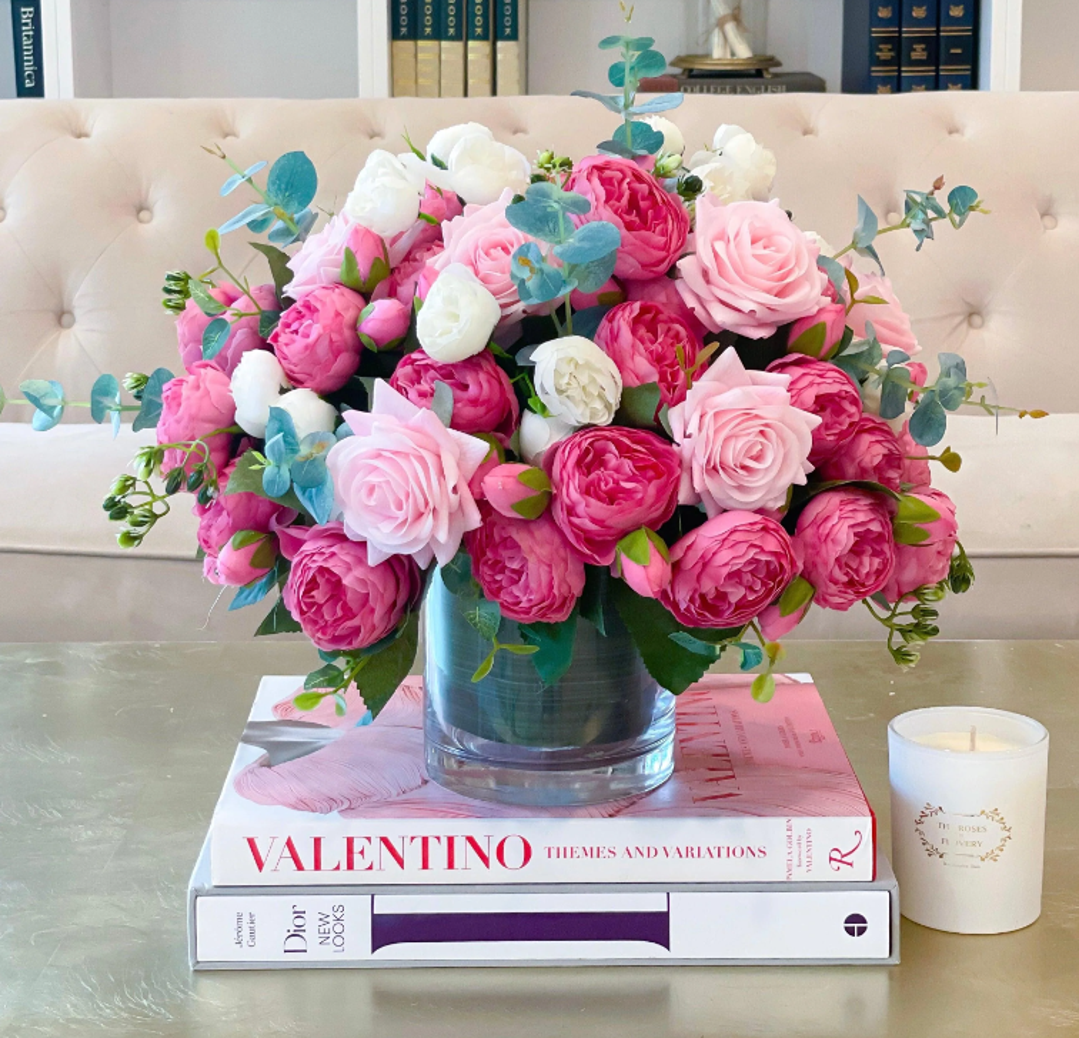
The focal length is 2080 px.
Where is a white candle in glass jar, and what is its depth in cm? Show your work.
Pixel: (968, 815)
Edges: (962, 707), (974, 933)
Size in the image = sqrt((974 - 962)^2 + (933 - 707)^2) = 226 px
True size ≈ 10.7 cm
Depth = focal length * true size / size in the image = 2080 * 10.7 / 226 = 98.5 cm
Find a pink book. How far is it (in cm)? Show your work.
Pixel: (450, 840)
Edges: (216, 811), (861, 800)
Size in the image = sqrt((861 - 216)^2 + (811 - 800)^2) = 645 px
True size ≈ 30.8 cm
Depth = focal length * true size / size in the image = 2080 * 30.8 / 645 = 99.3 cm
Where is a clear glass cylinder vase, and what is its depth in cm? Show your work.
Pixel: (538, 717)
Edges: (424, 686), (672, 751)
Size in the image = sqrt((672 - 424)^2 + (751 - 686)^2) = 256 px
True size ≈ 12.7 cm
Depth = focal length * true size / size in the image = 2080 * 12.7 / 256 = 103.2 cm
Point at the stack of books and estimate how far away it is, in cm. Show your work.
Pixel: (543, 870)
Edges: (200, 858), (874, 847)
Size in the image = sqrt((874 - 200)^2 + (858 - 847)^2) = 674 px
True size ≈ 31.9 cm
Depth = focal length * true size / size in the image = 2080 * 31.9 / 674 = 98.4 cm
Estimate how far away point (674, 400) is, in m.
0.929
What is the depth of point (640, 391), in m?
0.922
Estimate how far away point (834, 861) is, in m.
0.982
